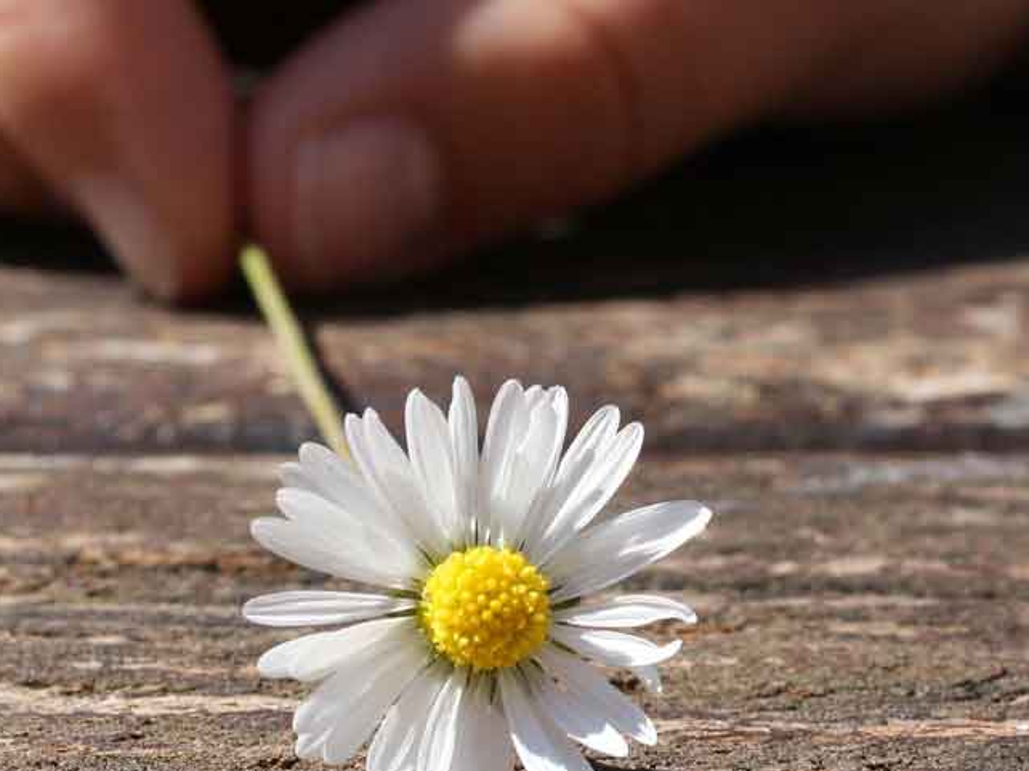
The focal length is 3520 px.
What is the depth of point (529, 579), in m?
0.162
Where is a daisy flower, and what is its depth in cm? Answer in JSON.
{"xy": [470, 601], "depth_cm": 16.0}
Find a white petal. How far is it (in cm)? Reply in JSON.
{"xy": [465, 460], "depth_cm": 16.2}
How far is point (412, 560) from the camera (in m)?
0.163
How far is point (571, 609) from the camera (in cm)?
16.4
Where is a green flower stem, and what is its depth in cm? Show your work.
Pixel: (294, 347)
Edges: (247, 247), (347, 457)
Apparent size = sqrt((347 - 247)**2 + (457 - 247)**2) = 233 px
Physical size ~ 1.3 cm
Distance = focal length * physical size / apparent size = 3520 * 1.3 / 233 = 19.6 cm
